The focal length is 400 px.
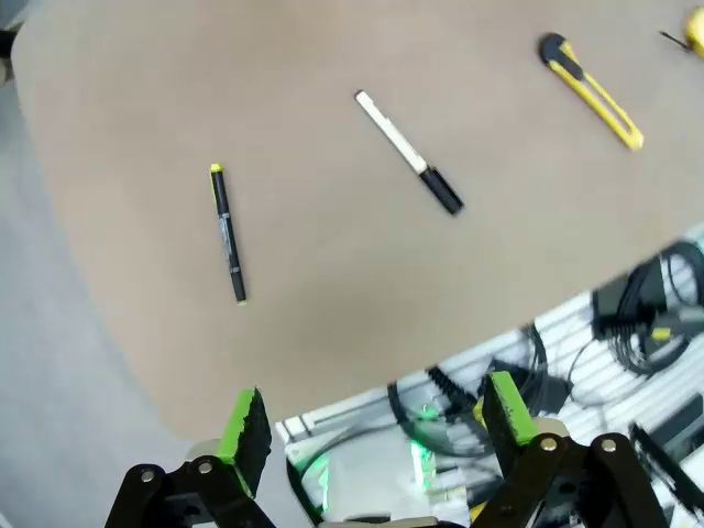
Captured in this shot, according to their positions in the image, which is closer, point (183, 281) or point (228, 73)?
point (228, 73)

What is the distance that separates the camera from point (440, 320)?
37.8 cm

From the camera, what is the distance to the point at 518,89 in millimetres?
327

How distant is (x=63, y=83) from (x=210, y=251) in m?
0.28

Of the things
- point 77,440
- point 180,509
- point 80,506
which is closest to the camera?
point 180,509

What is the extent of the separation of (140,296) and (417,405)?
396mm

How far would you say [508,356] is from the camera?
0.53 metres

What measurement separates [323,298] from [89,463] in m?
2.00

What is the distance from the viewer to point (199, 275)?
0.38 metres

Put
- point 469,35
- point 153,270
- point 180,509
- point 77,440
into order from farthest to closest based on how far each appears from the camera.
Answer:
point 77,440 → point 153,270 → point 469,35 → point 180,509

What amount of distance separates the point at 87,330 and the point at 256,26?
4.930 ft

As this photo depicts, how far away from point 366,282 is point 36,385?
1979mm

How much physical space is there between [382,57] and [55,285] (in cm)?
161.4

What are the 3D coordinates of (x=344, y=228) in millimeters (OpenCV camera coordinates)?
(-5, -35, 363)

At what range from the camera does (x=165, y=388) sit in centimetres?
41.1

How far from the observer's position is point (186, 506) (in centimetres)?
8.6

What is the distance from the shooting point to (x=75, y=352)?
138.8 cm

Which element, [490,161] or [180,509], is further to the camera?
[490,161]

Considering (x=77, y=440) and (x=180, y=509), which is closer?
(x=180, y=509)

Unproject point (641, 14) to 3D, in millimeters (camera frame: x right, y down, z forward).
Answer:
(329, -285, 293)

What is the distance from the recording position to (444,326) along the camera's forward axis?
1.244ft

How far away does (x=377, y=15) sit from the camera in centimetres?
31.8

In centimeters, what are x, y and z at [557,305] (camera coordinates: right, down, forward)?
(21.2, 3.9, 37.0)
